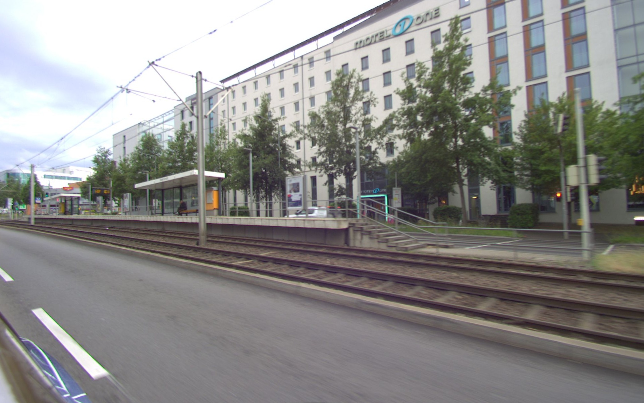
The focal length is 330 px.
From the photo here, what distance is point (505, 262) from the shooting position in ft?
32.4

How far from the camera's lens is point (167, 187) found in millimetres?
27859

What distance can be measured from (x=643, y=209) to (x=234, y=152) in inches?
1464

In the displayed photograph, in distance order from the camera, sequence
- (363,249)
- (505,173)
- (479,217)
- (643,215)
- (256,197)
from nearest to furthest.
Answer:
(363,249)
(505,173)
(643,215)
(479,217)
(256,197)

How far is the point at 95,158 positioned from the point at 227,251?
77.7 metres

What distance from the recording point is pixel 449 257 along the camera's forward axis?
9.88 m

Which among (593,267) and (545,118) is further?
(545,118)

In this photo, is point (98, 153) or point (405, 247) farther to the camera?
point (98, 153)

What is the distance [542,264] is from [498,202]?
79.3 ft

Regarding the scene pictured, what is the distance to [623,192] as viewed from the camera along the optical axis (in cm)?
2560

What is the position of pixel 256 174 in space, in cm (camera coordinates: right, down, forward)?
(-659, -279, 3654)

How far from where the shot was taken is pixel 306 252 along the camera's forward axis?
1168 centimetres

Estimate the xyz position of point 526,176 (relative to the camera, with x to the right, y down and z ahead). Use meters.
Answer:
(17.33, -1.95, 27.68)

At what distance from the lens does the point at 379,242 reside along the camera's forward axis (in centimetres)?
1295

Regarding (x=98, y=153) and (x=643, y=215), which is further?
(x=98, y=153)

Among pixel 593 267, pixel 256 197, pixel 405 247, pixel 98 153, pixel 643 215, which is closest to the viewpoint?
pixel 593 267

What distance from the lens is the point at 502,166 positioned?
79.7 ft

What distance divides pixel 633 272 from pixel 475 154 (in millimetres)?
13665

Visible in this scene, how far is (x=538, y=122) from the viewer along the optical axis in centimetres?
2522

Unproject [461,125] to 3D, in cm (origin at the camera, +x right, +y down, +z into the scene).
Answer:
(1102, -553, 2559)

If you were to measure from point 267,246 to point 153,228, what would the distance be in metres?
18.4

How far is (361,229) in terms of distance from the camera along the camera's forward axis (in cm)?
1359

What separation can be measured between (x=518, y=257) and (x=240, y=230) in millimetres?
13728
